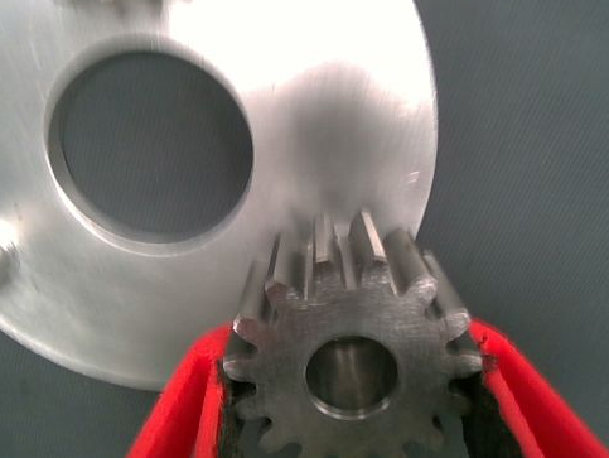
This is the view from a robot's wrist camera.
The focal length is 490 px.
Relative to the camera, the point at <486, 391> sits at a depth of 7.5 cm.
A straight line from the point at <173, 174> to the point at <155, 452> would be 7.4 cm long.
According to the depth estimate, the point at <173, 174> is 12.3 cm from the camera.
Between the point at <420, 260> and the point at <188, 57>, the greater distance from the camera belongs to the point at <188, 57>.
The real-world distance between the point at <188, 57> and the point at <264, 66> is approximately 1.9 cm.
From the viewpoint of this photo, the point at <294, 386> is 7.9 cm away.
